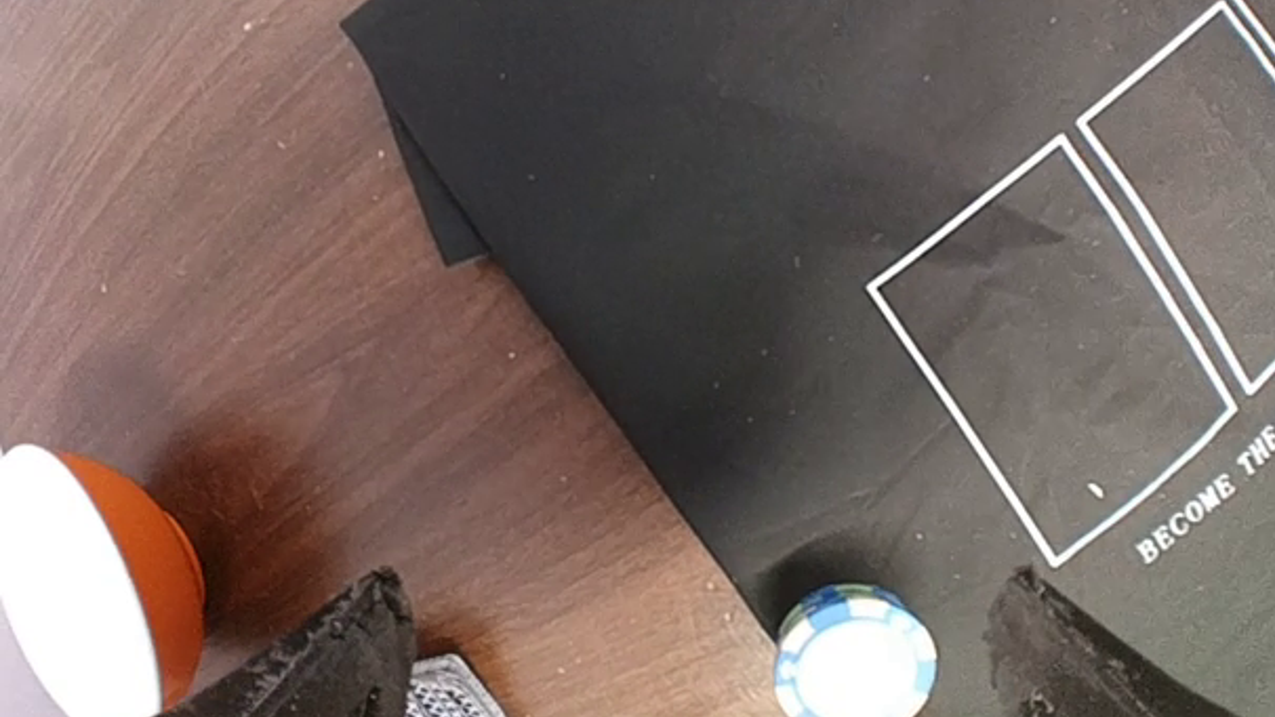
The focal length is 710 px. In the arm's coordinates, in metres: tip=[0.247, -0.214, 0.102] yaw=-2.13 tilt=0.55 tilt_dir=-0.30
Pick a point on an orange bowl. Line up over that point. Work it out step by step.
Orange bowl: pixel (133, 562)
Going straight down, the gripper lands at: (755, 494)
Gap right in the picture ~ -0.191 m
Gap up in the picture ~ -0.036 m
Picture right, in the arm's axes = (cos(yaw), sin(yaw)) = (cos(-2.13), sin(-2.13)) = (-0.531, -0.848)
Picture up, in the arm's axes = (-sin(yaw), cos(yaw)) = (0.848, -0.531)
Move = gap right * picture right + gap up * picture up = -0.191 * (-0.531, -0.848) + (-0.036) * (0.848, -0.531) = (0.071, 0.181) m
Target = tip + move = (0.247, -0.214) + (0.071, 0.181) = (0.318, -0.033) m
Distance to move = sqrt(0.071**2 + 0.181**2) = 0.194 m
Lined up before moving (within 0.02 m)? 0.194 >= 0.02, so no
